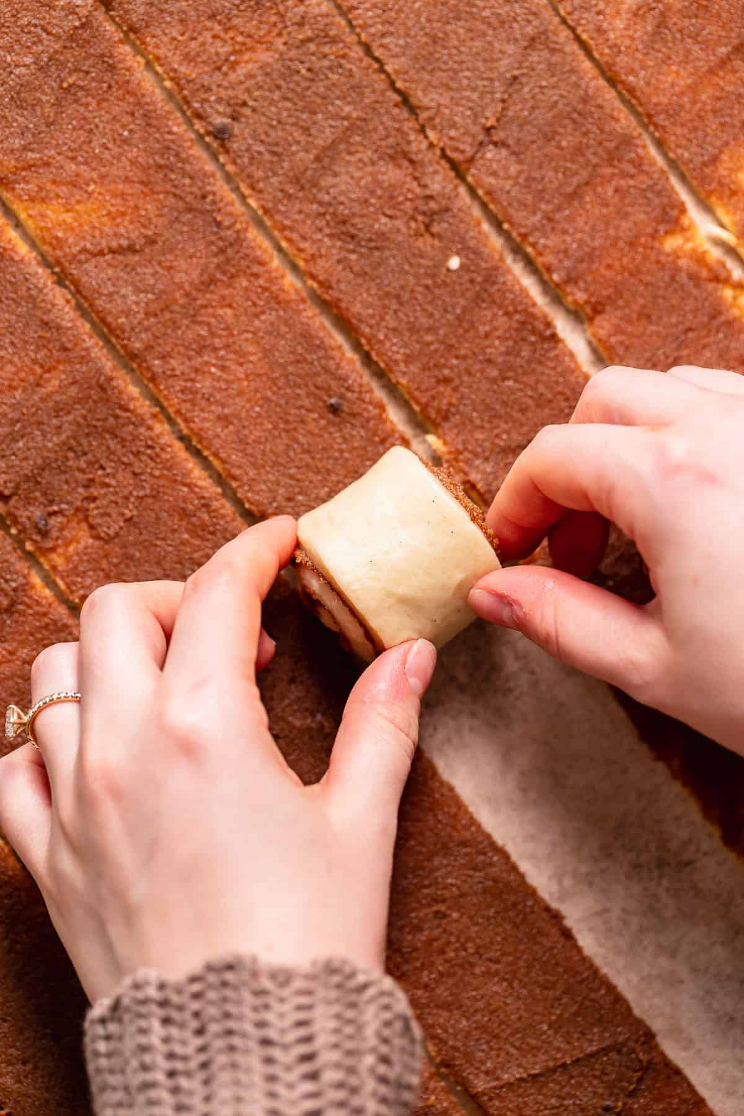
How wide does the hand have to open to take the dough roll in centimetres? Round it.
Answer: 5 cm
